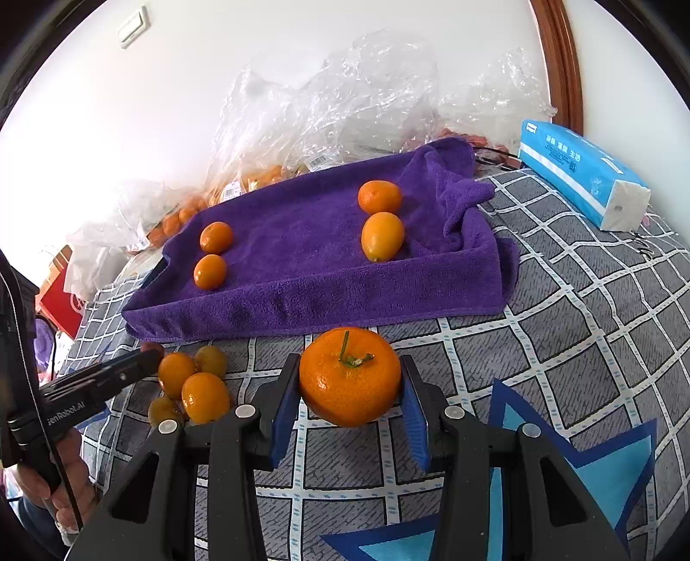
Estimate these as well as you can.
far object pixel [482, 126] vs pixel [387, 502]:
pixel [482, 126]
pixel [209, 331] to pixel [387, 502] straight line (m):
0.165
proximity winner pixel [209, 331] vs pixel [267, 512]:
pixel [267, 512]
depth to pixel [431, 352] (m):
0.136
